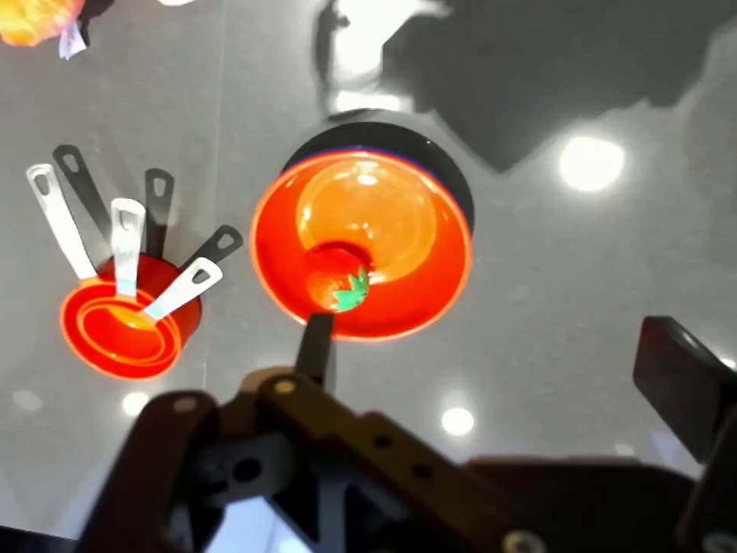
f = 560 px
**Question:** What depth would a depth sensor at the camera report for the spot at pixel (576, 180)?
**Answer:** 36.8 cm

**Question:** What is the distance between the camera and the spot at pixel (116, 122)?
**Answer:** 38.3 cm

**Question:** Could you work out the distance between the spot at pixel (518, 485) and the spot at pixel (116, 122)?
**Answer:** 37.8 cm

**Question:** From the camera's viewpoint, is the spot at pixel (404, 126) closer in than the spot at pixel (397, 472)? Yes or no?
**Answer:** No

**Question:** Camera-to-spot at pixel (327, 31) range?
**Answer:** 34.1 cm

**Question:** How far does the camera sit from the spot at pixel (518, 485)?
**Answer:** 8.8 cm

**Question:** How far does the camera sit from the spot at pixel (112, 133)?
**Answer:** 38.8 cm

